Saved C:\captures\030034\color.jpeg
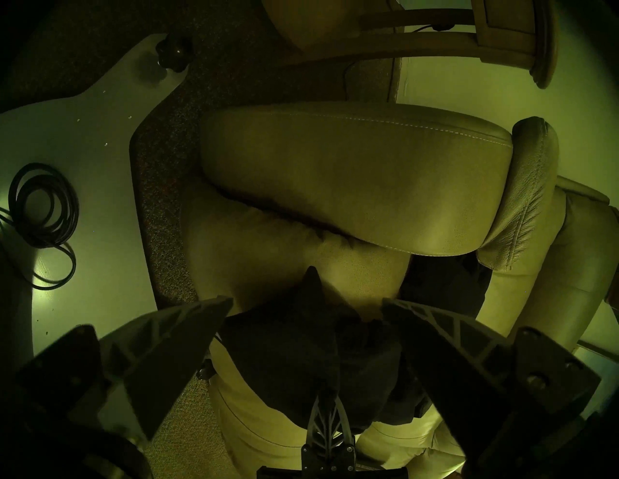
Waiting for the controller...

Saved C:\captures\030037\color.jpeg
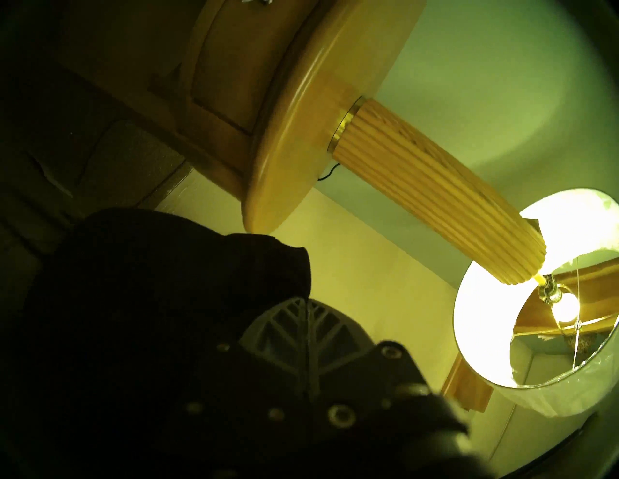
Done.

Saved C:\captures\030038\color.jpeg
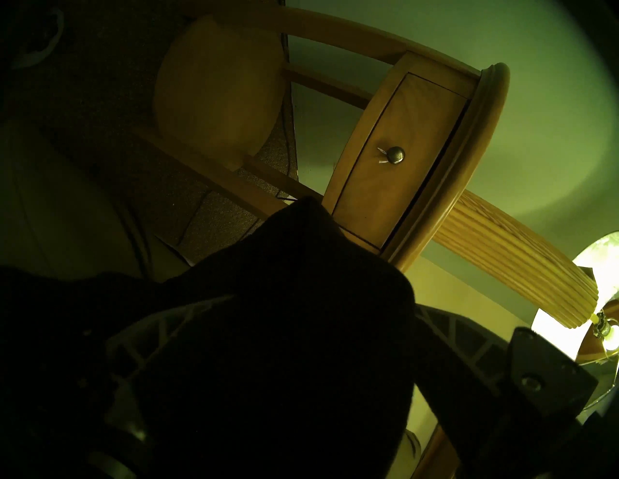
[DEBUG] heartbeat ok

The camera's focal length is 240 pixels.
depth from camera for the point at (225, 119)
56.0 cm

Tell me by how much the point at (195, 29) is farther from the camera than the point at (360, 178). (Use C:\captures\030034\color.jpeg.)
18.1 cm

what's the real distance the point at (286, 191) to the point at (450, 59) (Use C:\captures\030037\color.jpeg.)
54.5 cm

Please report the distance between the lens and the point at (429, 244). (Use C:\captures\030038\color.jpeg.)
116.9 cm

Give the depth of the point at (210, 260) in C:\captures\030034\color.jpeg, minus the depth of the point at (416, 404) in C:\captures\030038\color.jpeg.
-68.5 cm

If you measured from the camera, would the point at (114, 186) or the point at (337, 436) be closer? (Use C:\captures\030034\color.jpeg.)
The point at (337, 436)

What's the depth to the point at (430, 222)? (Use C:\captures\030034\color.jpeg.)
21.8 cm

